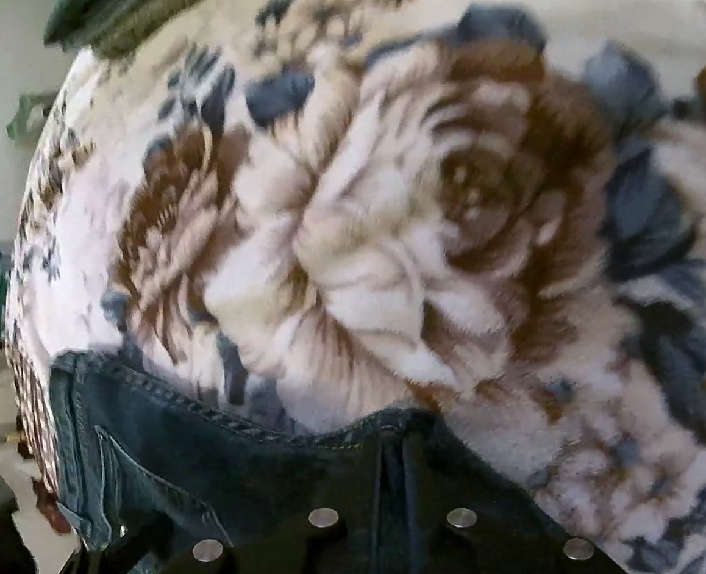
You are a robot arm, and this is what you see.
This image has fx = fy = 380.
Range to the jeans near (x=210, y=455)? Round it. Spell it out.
twenty centimetres
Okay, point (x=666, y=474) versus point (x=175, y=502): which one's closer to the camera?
point (x=666, y=474)
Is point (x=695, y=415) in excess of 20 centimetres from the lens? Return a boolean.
false
